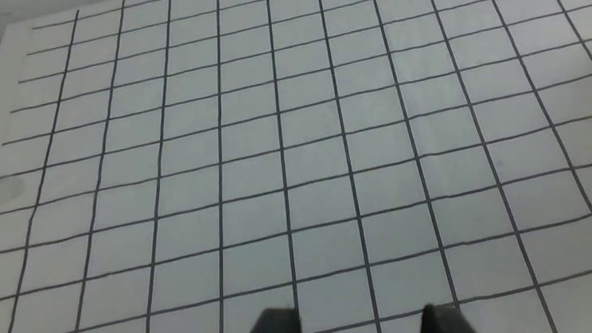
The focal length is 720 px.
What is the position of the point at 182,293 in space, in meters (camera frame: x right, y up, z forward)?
(-0.076, -0.086, 0.489)

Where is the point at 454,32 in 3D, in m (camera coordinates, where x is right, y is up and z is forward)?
(0.135, 0.114, 0.606)

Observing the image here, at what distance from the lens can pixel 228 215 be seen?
52.6 centimetres

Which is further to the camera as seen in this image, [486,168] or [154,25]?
[154,25]

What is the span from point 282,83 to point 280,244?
0.565ft

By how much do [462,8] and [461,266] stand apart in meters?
0.271

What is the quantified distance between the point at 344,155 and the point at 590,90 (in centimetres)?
18.8

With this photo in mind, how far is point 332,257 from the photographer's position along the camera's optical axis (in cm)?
47.8

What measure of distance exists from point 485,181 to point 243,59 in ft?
0.863

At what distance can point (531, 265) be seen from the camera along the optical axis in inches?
17.21

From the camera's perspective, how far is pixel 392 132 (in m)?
0.543

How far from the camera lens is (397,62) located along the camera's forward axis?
1.960 feet

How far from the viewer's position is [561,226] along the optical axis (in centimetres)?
45.1

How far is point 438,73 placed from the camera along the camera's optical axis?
1.889ft

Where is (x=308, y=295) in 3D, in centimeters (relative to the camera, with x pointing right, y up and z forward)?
(0.8, -8.3, 46.3)

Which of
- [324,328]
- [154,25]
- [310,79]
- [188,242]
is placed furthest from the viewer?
[154,25]

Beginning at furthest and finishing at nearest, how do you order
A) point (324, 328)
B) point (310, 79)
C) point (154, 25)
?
point (154, 25)
point (310, 79)
point (324, 328)

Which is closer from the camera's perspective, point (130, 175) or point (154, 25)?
point (130, 175)

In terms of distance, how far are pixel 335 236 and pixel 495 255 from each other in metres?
0.107

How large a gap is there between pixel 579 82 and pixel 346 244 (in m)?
0.219

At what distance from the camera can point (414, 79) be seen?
1.898ft

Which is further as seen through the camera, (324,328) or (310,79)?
(310,79)

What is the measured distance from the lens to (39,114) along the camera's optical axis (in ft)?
2.175
